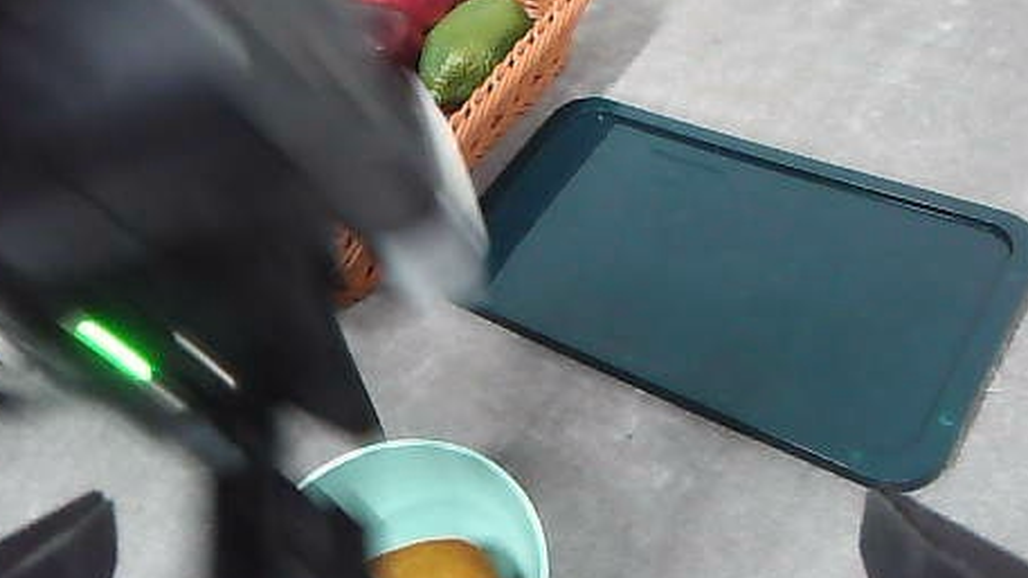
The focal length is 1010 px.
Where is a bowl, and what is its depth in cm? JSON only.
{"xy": [412, 489], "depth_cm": 42.5}
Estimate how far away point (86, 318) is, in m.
0.213
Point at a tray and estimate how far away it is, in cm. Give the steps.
Pixel: (826, 309)
Opposite edges: (509, 166), (987, 370)
Apparent size = sqrt((987 - 509)^2 + (370 - 166)^2) = 520 px
True size: about 26.5 cm
Distance = focal length * true size / apparent size = 1010 * 26.5 / 520 = 51.5 cm
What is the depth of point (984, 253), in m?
0.478
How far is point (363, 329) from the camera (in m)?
0.528
